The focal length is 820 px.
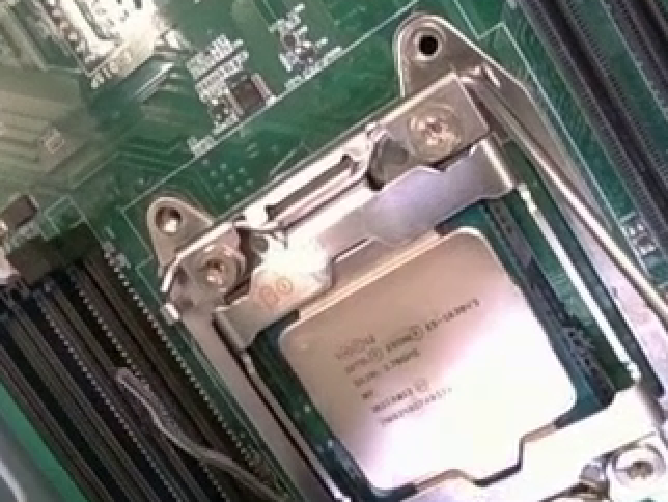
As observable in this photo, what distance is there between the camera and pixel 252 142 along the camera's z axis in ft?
0.498

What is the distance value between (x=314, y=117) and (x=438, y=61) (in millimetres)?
23

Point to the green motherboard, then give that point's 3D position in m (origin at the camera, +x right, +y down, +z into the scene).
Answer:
[94, 23], at (-0.044, -0.042, 0.151)

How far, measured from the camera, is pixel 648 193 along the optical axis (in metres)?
0.138

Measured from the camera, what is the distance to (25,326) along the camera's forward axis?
163mm

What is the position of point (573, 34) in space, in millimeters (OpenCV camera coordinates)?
(37, -33, 136)

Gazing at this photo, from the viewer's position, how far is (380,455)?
154mm

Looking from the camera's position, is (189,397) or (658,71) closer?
(658,71)

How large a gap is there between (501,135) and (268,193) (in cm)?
4.1

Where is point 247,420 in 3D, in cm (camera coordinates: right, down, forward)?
(-1.8, 3.5, 16.5)

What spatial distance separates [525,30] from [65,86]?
0.272 ft

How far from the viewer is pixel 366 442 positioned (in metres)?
0.154

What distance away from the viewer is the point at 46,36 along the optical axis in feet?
0.503

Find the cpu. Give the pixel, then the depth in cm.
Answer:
(418, 353), 14.8 cm

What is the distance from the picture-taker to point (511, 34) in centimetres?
14.0

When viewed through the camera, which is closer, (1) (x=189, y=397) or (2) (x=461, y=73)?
(2) (x=461, y=73)

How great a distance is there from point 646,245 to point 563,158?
20mm

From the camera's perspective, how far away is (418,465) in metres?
0.154
